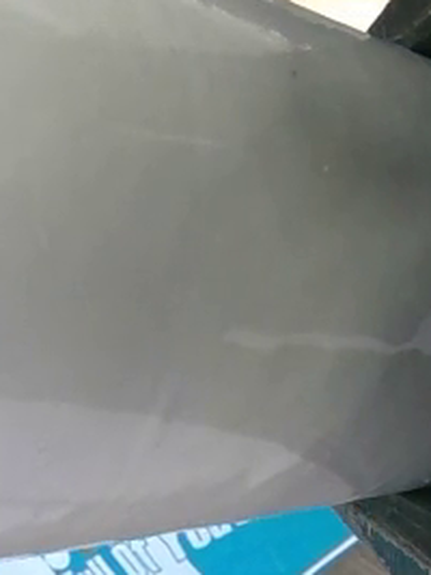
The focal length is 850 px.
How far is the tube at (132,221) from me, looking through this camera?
roughly 2.5 in

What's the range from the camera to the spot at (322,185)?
roughly 3.0 in

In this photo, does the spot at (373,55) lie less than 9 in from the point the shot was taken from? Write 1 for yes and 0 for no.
1

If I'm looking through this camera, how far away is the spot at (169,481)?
roughly 2.9 in

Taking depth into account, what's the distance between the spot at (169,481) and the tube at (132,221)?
roughly 1.0 in

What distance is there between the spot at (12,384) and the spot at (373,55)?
roughly 2.2 in

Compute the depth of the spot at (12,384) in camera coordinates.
roughly 2.4 in

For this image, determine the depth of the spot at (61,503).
roughly 2.7 in

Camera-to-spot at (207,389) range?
roughly 2.8 in

